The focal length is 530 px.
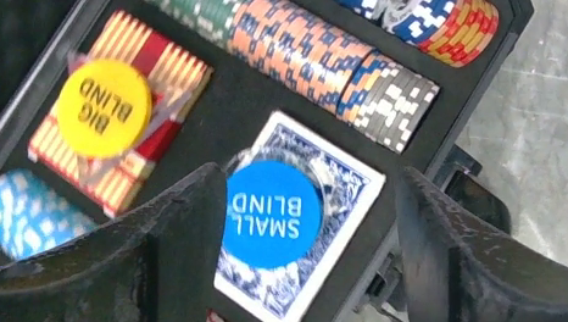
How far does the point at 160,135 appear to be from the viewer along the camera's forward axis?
0.274 metres

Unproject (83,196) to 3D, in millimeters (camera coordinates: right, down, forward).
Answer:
(-105, 18, 291)

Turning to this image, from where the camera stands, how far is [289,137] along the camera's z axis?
0.861ft

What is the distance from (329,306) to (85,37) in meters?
0.194

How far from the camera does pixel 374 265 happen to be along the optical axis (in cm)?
25.5

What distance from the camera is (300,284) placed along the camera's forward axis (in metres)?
0.258

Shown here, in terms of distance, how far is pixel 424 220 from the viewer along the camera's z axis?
4.14 inches

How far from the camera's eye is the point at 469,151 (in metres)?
0.299

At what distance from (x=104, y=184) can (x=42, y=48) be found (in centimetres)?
9.3

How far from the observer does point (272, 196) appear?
246mm

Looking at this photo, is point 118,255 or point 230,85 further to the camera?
point 230,85

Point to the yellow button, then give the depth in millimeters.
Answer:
(102, 106), 267 millimeters

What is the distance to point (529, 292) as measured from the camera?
6.3 cm

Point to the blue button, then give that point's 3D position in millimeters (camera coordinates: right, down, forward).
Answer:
(273, 204), at (-4, 19, 246)

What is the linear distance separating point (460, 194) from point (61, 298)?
0.222 meters

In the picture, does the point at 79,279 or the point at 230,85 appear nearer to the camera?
the point at 79,279

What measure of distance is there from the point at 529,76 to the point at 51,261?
0.283 meters

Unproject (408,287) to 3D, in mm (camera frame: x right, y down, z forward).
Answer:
(30, 30, 127)

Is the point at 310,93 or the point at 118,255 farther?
the point at 310,93
